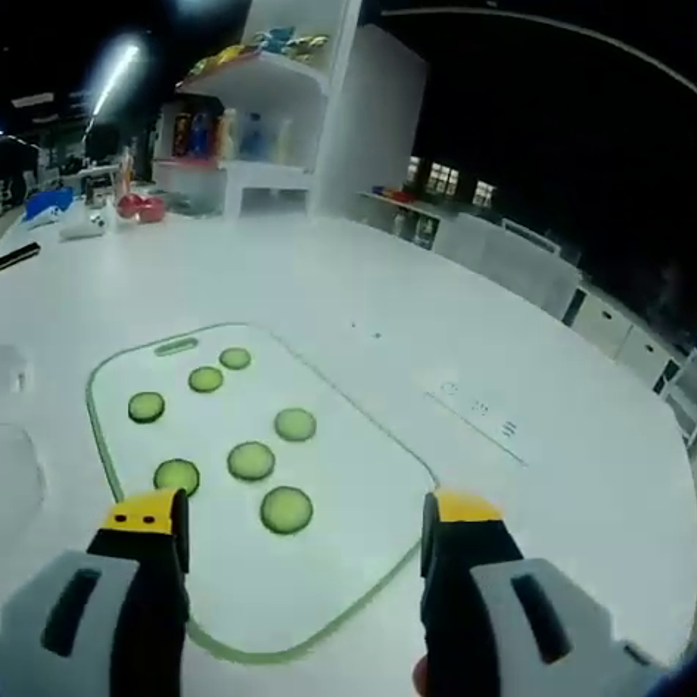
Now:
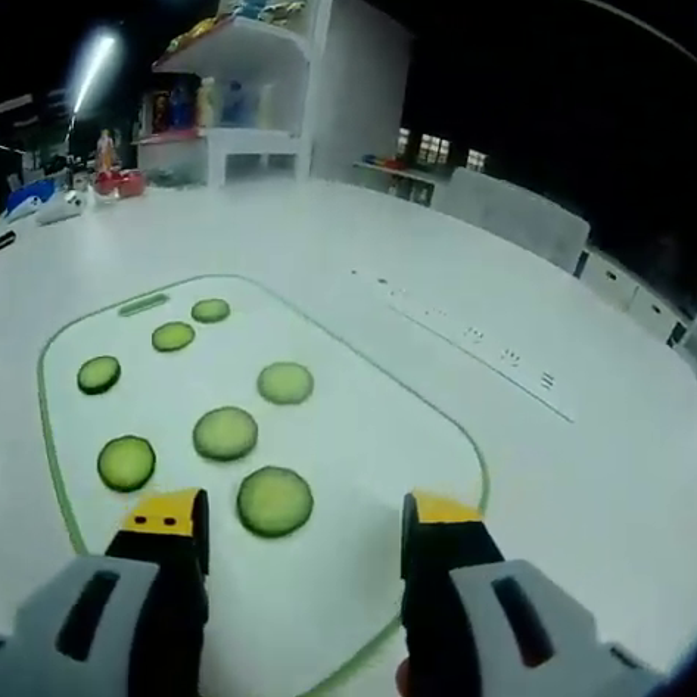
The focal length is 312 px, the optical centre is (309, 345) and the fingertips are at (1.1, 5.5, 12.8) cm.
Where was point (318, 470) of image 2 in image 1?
[318, 490]
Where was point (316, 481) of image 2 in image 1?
[316, 497]
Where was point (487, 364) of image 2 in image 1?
[456, 414]
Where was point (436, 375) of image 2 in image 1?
[413, 423]
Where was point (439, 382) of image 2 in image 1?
[415, 429]
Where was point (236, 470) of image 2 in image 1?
[259, 488]
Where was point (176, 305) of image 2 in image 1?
[205, 350]
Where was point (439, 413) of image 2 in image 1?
[413, 455]
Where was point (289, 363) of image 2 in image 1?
[298, 409]
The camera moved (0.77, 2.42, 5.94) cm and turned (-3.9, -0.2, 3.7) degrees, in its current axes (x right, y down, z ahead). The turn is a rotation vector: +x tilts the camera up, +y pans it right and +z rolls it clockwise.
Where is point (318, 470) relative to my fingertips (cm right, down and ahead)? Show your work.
Match in image 1: (318, 490)
Lens distortion: small
Corrected for the turn = (318, 490) rotated by (3.9, 0.2, -3.7) degrees = (327, 464)
Parallax in x = 327 - 318 = 9 px, too small to triangulate
Depth by eye: about 13.9 cm
Right of the camera: about 0.4 cm
Down from the camera: about 5.9 cm
Offset = (right, down, depth) - fingertips = (0.4, 5.9, 13.9) - (1.1, 5.5, 12.8) = (-0.7, 0.4, 1.1) cm
Would closing now pinch that exact spot? maybe
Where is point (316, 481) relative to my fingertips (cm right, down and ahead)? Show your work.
Match in image 1: (316, 497)
Lens distortion: small
Corrected for the turn = (316, 497) rotated by (3.9, 0.2, -3.7) degrees = (326, 471)
Parallax in x = 326 - 316 = 10 px
Pixels from centre = 326 - 309 = 17 px
Depth = (focal length * move right - pixels from centre * move ahead) / parallax = (312 * 0.77 - 17 * 5.94) / 10 = (240.24 - 100.98) / 10 = 139.26 / 10 = 13.9 cm
Right of the camera: about 0.3 cm
Down from the camera: about 6.5 cm
Offset = (right, down, depth) - fingertips = (0.3, 6.5, 13.9) - (1.1, 5.5, 12.8) = (-0.8, 1.0, 1.1) cm
Would closing now pinch that exact spot? maybe
